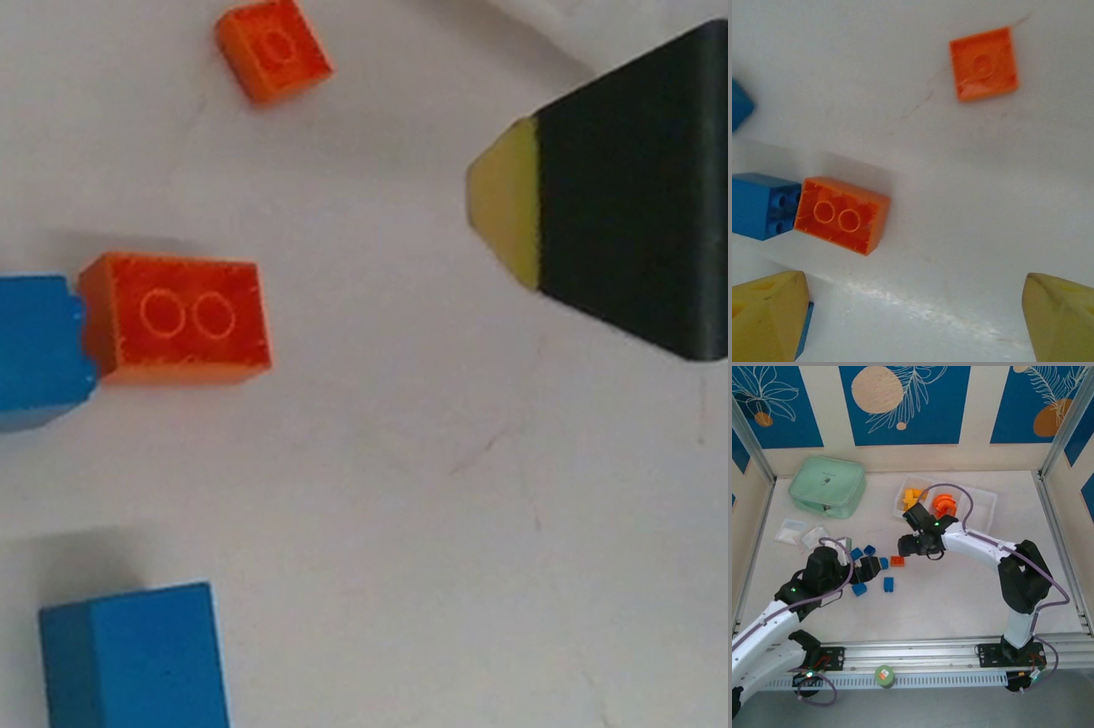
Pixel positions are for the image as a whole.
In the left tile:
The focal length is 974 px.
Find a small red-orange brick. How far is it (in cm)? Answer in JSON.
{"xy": [275, 48], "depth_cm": 33.2}
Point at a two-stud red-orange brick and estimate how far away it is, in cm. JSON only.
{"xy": [176, 317], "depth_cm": 26.2}
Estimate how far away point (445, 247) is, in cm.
36.3
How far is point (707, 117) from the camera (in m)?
0.166
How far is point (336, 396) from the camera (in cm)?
31.3
